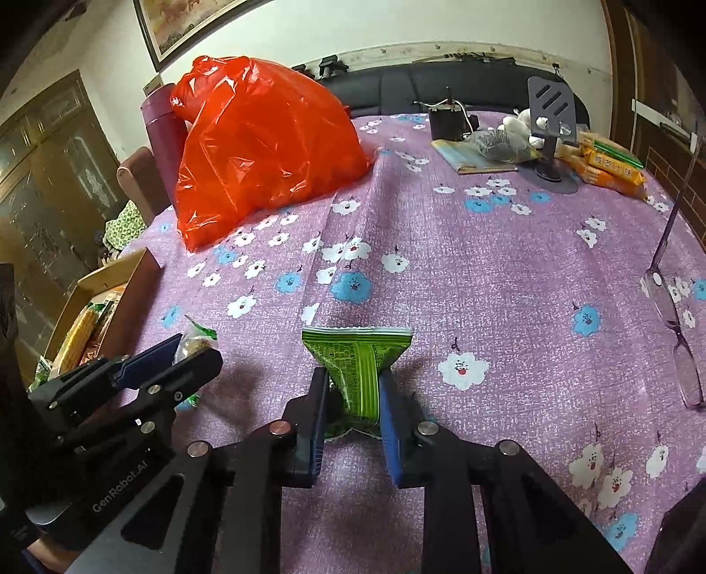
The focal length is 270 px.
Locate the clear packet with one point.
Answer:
(194, 340)

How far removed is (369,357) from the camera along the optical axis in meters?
0.122

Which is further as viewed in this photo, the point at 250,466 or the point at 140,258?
the point at 140,258

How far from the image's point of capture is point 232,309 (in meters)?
0.209

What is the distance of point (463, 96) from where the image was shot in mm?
904

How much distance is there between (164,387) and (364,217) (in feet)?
0.606

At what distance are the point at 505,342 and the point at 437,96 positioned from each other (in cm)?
132.5

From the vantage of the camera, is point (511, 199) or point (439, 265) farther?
point (511, 199)

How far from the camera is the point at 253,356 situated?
17.5cm

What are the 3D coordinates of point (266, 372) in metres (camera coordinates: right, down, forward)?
(-0.052, 0.043, 0.165)

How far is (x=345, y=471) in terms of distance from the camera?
0.117 metres

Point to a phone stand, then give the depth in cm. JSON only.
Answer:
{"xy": [552, 133], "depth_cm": 19.1}

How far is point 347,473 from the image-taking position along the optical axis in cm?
11.7

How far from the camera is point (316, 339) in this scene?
130mm

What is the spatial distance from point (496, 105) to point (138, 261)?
4.667 ft

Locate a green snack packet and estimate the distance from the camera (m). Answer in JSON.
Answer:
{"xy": [358, 358], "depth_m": 0.122}

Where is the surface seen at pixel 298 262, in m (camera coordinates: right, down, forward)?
(-0.042, -0.036, 0.223)

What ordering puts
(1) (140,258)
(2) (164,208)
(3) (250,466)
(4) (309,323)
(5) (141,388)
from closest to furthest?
(3) (250,466) < (5) (141,388) < (4) (309,323) < (1) (140,258) < (2) (164,208)

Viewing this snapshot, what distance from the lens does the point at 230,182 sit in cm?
25.3

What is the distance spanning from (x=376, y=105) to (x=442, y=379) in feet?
4.540
